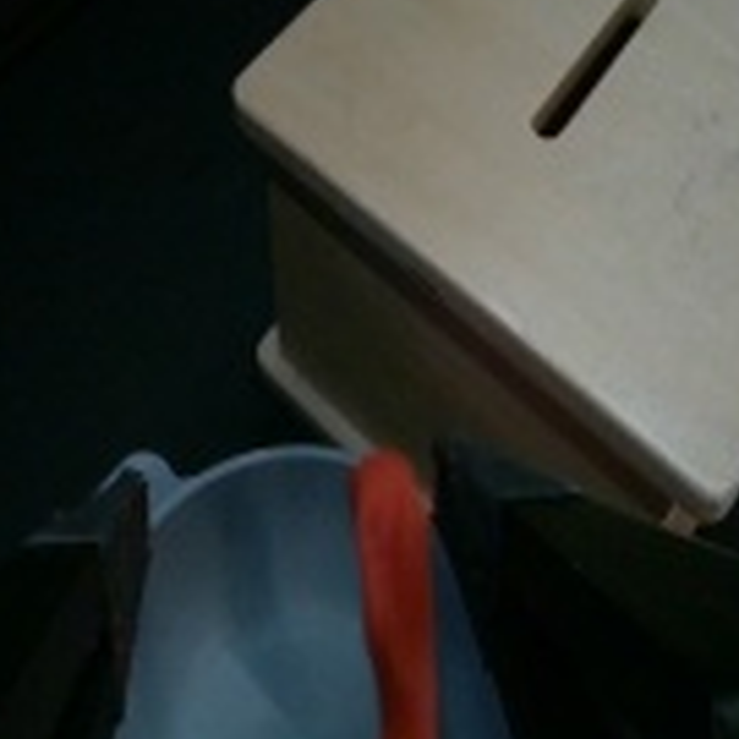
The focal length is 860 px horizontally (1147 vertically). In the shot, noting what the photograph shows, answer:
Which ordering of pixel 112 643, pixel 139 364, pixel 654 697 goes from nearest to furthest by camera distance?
1. pixel 654 697
2. pixel 112 643
3. pixel 139 364

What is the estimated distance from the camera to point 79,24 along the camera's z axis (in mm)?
427

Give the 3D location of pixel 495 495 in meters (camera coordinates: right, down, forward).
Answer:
(0.017, 0.013, 0.122)

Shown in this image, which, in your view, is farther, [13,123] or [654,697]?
[13,123]

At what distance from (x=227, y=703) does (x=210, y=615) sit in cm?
2.3

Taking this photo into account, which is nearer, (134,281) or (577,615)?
(577,615)

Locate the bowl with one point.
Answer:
(232, 725)

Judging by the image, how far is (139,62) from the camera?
41.4 cm

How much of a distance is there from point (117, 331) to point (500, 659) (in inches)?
10.32

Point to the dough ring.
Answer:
[402, 665]

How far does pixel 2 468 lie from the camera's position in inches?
12.96

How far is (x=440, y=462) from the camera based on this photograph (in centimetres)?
14.4

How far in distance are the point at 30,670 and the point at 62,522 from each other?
0.035 m

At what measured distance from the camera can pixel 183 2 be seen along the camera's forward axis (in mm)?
430

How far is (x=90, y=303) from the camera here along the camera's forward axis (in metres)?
0.358

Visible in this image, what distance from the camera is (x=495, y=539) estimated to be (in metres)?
0.124

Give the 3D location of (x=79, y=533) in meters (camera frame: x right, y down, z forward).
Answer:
(-0.040, 0.017, 0.114)

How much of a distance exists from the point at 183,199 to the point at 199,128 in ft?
0.105

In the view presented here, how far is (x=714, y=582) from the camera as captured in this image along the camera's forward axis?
3.72 inches
